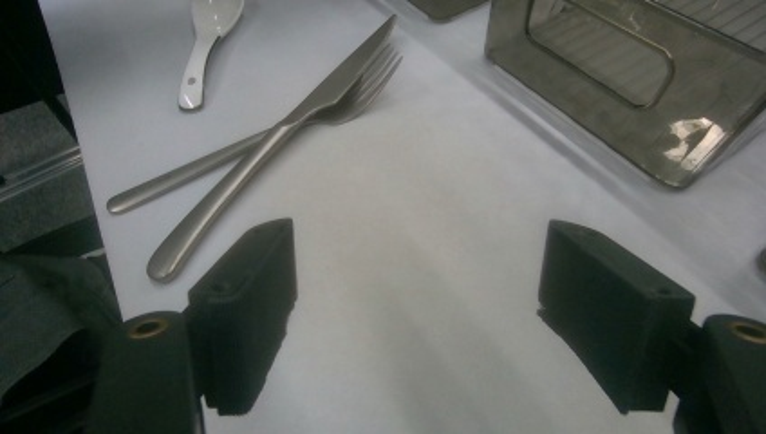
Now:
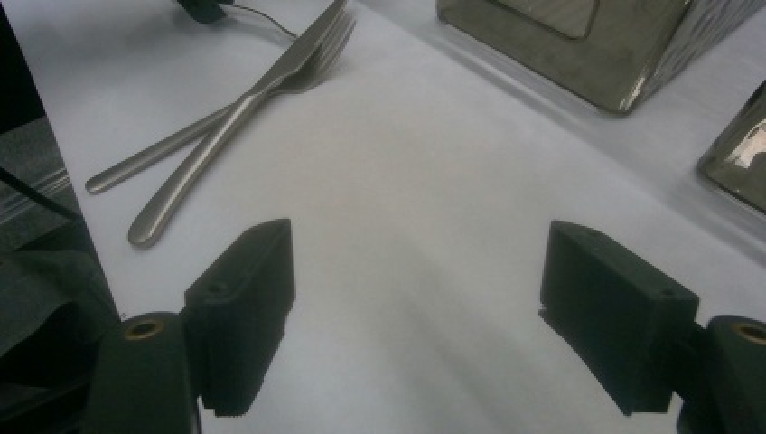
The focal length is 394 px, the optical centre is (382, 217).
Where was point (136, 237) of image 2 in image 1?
[156, 271]
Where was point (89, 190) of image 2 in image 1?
[110, 210]
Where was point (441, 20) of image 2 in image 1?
[488, 60]
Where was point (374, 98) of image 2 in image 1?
[415, 140]
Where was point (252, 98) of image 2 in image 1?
[287, 128]
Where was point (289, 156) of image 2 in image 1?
[322, 195]
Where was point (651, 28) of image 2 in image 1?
[729, 111]
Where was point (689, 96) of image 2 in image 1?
[750, 175]
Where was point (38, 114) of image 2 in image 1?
[58, 91]
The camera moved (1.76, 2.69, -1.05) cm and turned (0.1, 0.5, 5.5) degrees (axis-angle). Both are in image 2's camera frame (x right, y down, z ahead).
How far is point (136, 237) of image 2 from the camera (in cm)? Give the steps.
Match in image 1: (156, 271)
Lens distortion: small
Without the rotation = (156, 271) rotated by (-0.1, -0.5, -5.5) degrees = (158, 294)
Disparity in y = 294 - 237 = 57 px
Pixels from centre = 294 - 217 = 77 px
Depth = (focal length · move down - pixels from centre · move ahead) / disparity = (394 · 2.69 - 77 · (-1.05)) / 57 = (1059.86 - (-80.85)) / 57 = 1140.71 / 57 = 20.0 cm
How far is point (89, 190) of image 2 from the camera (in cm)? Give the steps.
Match in image 1: (110, 210)
Lens distortion: small
Without the rotation = (110, 210) rotated by (-0.1, -0.5, -5.5) degrees = (106, 237)
Disparity in y = 237 - 190 = 47 px
Pixels from centre = 237 - 217 = 20 px
Depth = (focal length · move down - pixels from centre · move ahead) / disparity = (394 · 2.69 - 20 · (-1.05)) / 47 = (1059.86 - (-21)) / 47 = 1080.86 / 47 = 23.0 cm
